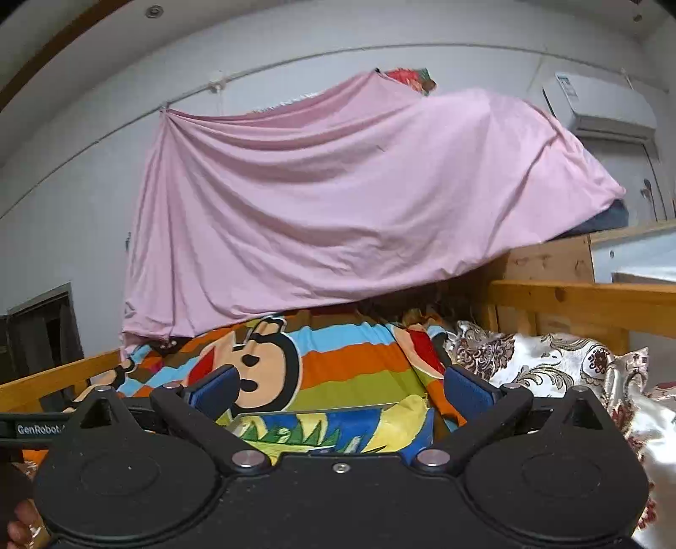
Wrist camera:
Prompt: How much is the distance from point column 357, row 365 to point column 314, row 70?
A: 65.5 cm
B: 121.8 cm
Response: B: 121.8 cm

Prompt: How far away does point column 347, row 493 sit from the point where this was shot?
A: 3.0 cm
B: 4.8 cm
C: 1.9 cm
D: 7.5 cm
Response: B: 4.8 cm

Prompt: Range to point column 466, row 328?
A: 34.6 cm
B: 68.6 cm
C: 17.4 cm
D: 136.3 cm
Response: B: 68.6 cm

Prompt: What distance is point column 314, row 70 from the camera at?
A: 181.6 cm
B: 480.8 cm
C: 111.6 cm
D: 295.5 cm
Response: C: 111.6 cm

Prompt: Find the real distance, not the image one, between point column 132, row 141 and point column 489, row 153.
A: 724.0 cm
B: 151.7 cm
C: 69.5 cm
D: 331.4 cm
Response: B: 151.7 cm

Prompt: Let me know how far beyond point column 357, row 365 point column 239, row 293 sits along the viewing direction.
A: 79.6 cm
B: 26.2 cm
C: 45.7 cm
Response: B: 26.2 cm

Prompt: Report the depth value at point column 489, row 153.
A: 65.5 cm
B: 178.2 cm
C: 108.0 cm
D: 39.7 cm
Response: A: 65.5 cm

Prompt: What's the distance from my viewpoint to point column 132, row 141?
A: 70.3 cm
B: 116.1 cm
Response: B: 116.1 cm

